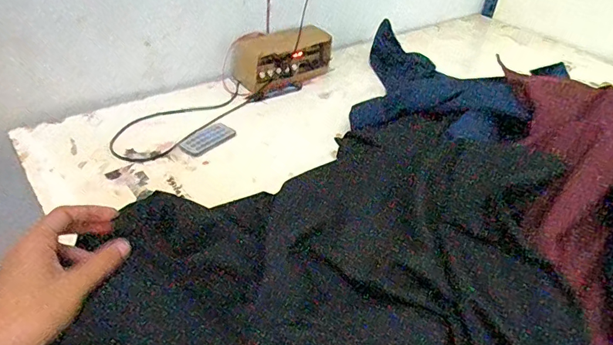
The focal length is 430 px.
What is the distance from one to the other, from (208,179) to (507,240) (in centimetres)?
37.5

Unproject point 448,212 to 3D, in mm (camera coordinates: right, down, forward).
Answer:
(153, 43, 468)

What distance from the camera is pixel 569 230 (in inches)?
16.48

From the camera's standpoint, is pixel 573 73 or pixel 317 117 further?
pixel 573 73

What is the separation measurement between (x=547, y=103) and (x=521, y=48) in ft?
2.06

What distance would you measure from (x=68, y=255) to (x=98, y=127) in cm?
34.9

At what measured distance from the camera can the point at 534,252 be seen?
0.42 meters

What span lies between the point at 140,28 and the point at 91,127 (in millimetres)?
177

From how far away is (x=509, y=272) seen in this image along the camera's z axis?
0.41 metres

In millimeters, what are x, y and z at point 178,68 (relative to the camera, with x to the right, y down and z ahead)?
(-224, -182, 758)

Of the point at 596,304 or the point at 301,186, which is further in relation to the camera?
the point at 301,186

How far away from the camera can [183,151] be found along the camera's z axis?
24.81 inches

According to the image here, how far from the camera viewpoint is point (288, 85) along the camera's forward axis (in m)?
0.80

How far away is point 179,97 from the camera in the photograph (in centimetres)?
74.2

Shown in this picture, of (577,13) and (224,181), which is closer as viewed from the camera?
(224,181)

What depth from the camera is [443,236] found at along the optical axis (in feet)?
1.48

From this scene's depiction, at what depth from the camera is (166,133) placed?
2.148 ft

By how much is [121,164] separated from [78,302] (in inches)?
11.59

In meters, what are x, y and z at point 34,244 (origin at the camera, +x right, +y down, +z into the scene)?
(-0.211, 0.056, 0.336)

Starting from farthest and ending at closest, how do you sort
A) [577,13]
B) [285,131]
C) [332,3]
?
[577,13], [332,3], [285,131]

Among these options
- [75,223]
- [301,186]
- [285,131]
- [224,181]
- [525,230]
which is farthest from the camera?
[285,131]

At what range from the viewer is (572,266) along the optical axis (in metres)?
0.41

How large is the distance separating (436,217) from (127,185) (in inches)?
15.44
